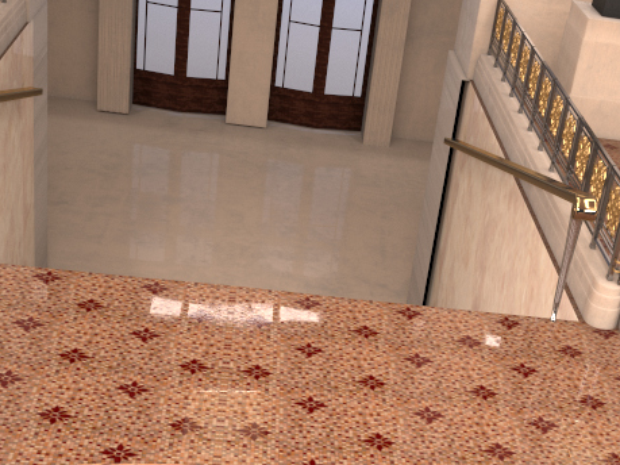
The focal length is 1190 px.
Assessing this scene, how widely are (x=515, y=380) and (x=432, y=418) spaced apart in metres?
0.66

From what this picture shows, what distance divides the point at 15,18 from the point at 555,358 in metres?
6.23

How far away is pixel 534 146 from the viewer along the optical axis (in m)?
8.85

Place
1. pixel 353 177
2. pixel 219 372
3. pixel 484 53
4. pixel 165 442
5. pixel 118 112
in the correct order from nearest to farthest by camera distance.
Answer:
pixel 165 442 → pixel 219 372 → pixel 484 53 → pixel 353 177 → pixel 118 112

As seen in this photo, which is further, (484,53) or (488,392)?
(484,53)

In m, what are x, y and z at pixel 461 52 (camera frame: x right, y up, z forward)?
(1.47, 1.73, 11.80)

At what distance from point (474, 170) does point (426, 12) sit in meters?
8.41

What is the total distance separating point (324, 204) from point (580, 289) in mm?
9336

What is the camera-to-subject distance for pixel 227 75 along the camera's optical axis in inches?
738

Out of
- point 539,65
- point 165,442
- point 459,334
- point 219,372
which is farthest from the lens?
point 539,65

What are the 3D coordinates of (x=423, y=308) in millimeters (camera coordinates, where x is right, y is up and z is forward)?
(639, -428, 6694)

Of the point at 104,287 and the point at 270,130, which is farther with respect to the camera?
the point at 270,130

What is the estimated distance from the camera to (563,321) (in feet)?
22.2

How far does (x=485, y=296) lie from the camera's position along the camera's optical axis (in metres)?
9.46

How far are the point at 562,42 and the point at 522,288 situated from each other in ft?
10.2

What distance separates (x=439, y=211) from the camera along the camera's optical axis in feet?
42.3

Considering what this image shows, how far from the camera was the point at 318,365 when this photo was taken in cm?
595

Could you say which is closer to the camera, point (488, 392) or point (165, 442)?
point (165, 442)

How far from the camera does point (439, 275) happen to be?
38.6 feet

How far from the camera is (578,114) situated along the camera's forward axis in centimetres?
782

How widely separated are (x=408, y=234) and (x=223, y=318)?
30.9 ft

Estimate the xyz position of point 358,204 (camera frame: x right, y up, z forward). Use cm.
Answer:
(67, 36, 1633)

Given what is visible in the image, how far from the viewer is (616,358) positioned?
640cm
